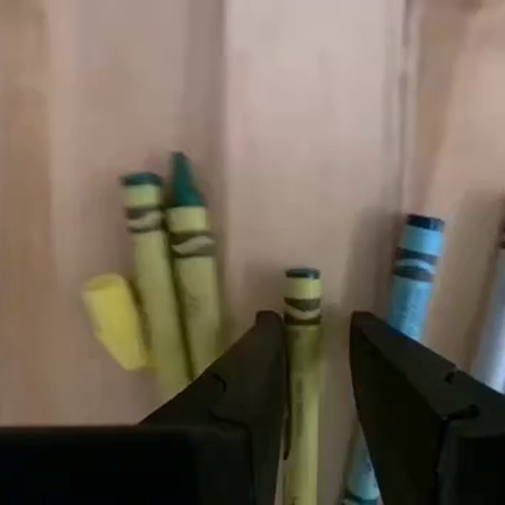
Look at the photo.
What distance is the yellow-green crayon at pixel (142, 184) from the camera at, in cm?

10.3 cm or so.

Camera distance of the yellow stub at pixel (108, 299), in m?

It's 0.104 m away.

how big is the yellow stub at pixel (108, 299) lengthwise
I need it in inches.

It comes to about 0.9 in.

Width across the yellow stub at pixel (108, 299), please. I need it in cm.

About 1.1 cm across.

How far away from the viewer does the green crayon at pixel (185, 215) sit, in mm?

Close to 104 mm.

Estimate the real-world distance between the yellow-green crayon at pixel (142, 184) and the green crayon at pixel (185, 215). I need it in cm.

About 1.2 cm, straight-line.

